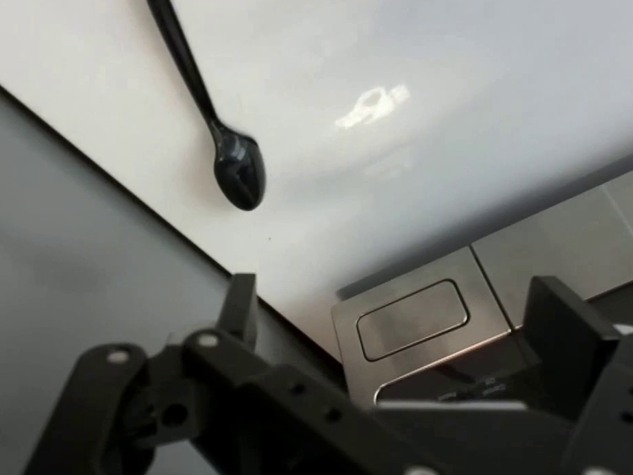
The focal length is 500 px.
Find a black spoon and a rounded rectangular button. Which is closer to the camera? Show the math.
Black spoon: at (240, 165), depth ≈ 25.2 cm
Rounded rectangular button: at (414, 319), depth ≈ 29.9 cm
Comparison: 25.2 < 29.9
Closer: black spoon
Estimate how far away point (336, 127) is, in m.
0.257
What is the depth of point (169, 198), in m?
0.276
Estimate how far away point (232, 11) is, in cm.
20.8
